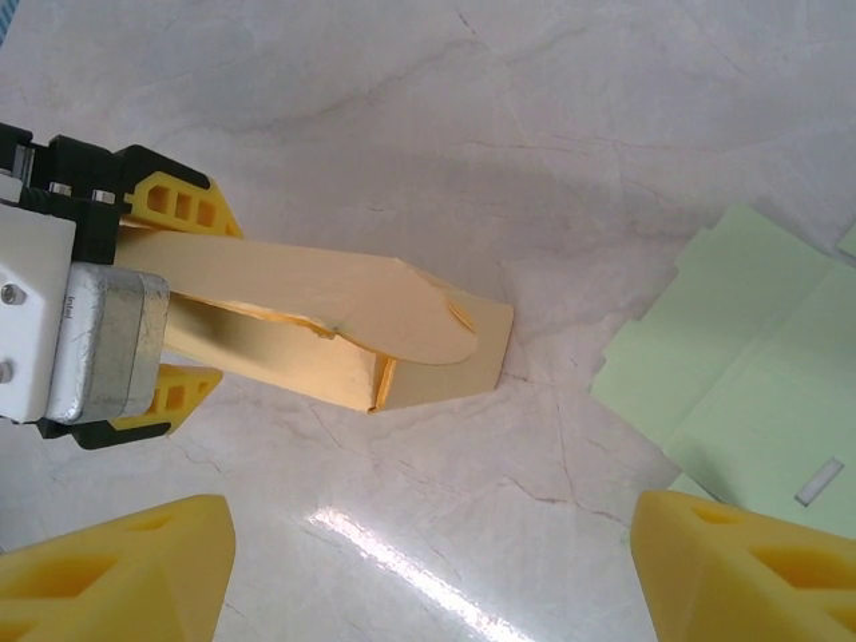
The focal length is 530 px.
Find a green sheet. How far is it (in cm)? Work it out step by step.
Pixel: (736, 373)
Edge pixels: (704, 487), (836, 263)
Size in pixels = sqrt((836 - 704)^2 + (487 - 263)^2) = 260 px
True size ≈ 9.9 cm
Distance from the camera = focal length * true size / size in pixels = 530 * 9.9 / 260 = 20.2 cm
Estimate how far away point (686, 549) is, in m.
0.075
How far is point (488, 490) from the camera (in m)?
0.241
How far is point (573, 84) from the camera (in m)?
0.256
